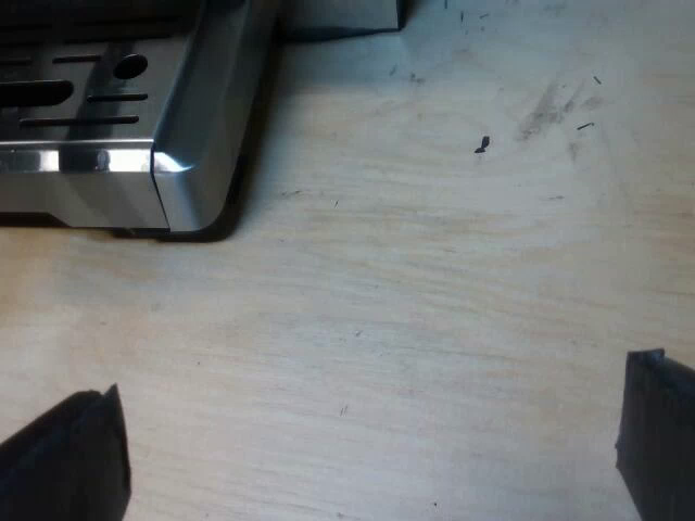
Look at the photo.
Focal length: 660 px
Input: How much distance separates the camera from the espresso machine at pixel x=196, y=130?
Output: 0.327 metres.
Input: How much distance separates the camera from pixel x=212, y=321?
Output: 0.330 metres.
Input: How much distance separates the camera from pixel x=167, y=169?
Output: 0.315 metres.
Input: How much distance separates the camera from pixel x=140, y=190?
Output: 0.324 metres.
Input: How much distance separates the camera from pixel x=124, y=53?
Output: 0.358 metres.
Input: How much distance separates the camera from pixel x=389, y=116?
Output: 0.389 metres.
